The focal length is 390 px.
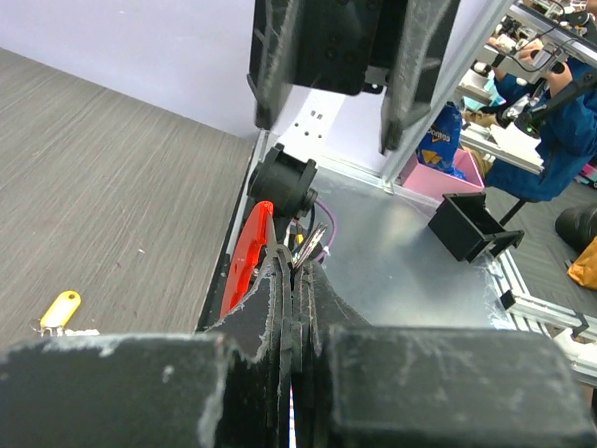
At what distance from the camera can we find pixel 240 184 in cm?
67.8

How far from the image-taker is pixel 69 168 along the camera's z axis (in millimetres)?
560

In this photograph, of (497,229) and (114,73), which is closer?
(114,73)

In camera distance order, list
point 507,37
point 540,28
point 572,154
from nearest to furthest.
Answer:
point 540,28, point 507,37, point 572,154

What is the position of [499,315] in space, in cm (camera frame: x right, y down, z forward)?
(35.4, 16.1, 68.5)

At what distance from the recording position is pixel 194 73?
2.415 ft

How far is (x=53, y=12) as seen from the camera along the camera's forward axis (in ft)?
2.238

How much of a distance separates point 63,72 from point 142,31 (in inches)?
6.79

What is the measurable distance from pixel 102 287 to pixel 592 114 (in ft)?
4.799

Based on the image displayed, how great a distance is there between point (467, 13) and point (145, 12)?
55.5 cm

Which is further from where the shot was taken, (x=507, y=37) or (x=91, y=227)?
(x=507, y=37)

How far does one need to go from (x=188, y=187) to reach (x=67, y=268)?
225 millimetres

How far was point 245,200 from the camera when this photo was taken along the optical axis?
649 mm

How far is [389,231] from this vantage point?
74.5cm

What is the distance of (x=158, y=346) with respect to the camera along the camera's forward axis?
1.33 inches

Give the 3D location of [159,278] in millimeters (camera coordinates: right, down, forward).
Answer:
(-171, 67, 486)

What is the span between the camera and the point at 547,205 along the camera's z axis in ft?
11.262

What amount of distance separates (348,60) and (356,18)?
0.064 ft

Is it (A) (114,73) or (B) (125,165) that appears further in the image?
(A) (114,73)

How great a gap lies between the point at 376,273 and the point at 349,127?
325 mm

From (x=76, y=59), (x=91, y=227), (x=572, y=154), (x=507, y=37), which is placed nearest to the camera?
(x=91, y=227)

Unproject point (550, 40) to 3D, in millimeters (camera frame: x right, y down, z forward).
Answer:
(517, -377, 787)

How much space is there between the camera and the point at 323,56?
0.648 feet
